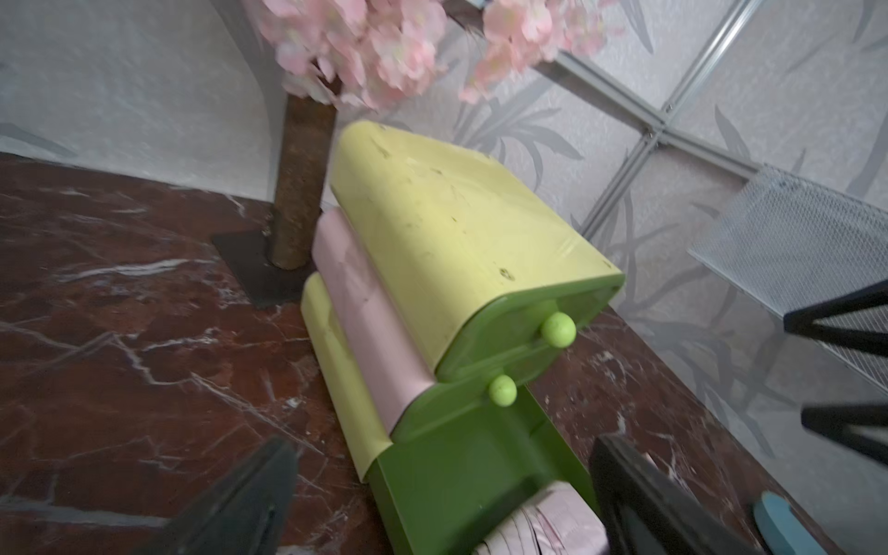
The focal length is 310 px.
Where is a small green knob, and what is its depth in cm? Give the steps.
Pixel: (559, 328)
Opposite edges: (546, 341), (572, 320)
Size in the image = √((572 − 546)² + (341 − 320)²) = 33 px
True size ≈ 2.3 cm
Distance = focal length × true size / size in the image = 310 × 2.3 / 33 = 21.6 cm
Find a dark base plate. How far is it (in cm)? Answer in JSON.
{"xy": [273, 286], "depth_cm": 39.1}
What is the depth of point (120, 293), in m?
0.311
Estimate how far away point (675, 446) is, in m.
0.482
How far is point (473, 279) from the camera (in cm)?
16.4
